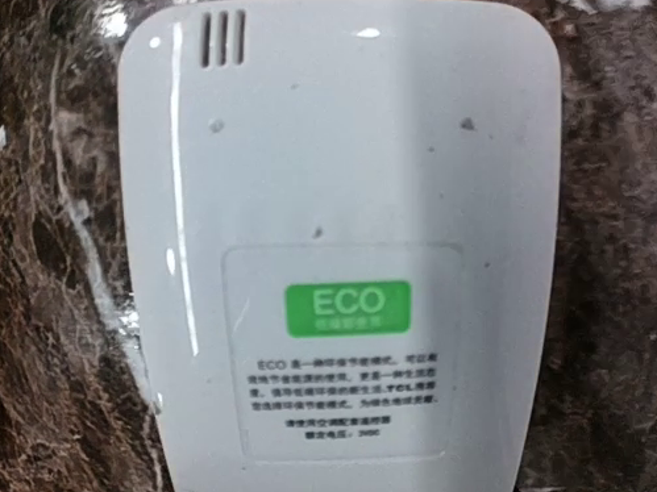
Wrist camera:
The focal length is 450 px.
| the ECO label at pixel (345, 308) distance from the point at (55, 292) (cm) | 8 |
| distance camera to the point at (55, 292) (cm) | 10 |
| distance from camera to the point at (195, 207) (cm) | 5 |
| the remote control at pixel (344, 269) distance to camera (cm) | 5 |
| the point at (73, 379) distance to camera (cm) | 10 |
| the ECO label at pixel (345, 308) depth estimate (cm) | 5 |
| range to the point at (506, 440) (cm) | 6 |
